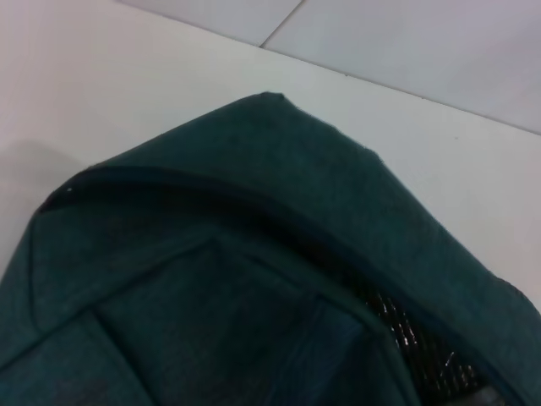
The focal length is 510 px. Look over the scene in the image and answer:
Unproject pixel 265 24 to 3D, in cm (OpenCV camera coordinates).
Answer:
(0.1, -15.4, 44.2)

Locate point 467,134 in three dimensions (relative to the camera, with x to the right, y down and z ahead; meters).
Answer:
(0.255, -0.090, 0.655)

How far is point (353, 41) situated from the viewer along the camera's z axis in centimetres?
48.6

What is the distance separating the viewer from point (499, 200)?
0.639 m

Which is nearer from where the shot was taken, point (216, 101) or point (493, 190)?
point (216, 101)

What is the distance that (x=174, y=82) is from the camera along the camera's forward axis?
392 mm

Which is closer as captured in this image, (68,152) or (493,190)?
(68,152)

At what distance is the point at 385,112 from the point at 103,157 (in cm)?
33.4

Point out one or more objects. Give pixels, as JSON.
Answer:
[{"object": "bag", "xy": [254, 254]}]

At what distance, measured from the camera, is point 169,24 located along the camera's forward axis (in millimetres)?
412

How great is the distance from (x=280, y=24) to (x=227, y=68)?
2.42 inches

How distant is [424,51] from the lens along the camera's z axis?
0.522 metres

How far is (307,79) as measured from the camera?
0.495 meters

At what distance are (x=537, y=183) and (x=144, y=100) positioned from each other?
58.9 centimetres

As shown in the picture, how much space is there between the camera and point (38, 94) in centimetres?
31.9

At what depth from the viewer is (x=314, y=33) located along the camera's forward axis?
0.465m

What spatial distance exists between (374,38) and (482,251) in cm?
26.1

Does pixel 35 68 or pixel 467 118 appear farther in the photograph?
pixel 467 118
